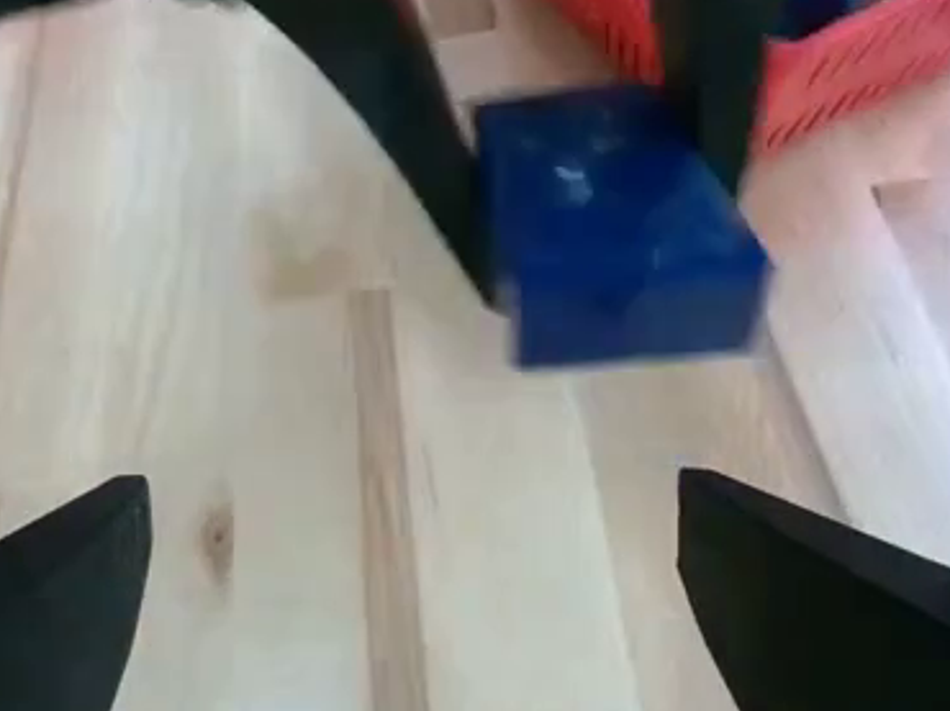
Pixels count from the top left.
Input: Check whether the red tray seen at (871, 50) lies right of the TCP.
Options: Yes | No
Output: Yes
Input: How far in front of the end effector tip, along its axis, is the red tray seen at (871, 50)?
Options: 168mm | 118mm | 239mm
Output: 118mm
